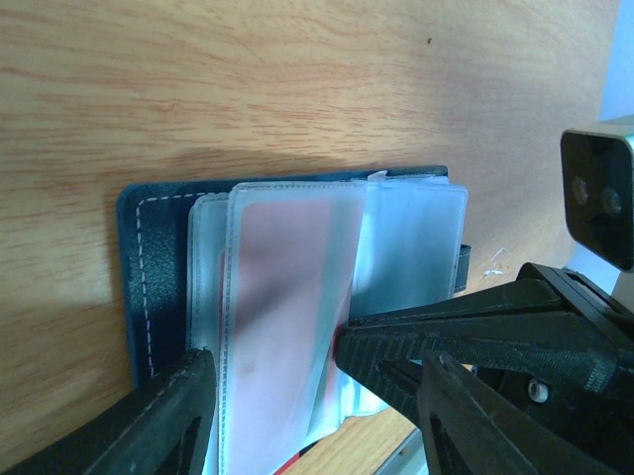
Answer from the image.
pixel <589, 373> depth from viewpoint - 10.7cm
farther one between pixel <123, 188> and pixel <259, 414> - pixel <259, 414>
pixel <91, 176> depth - 7.8cm
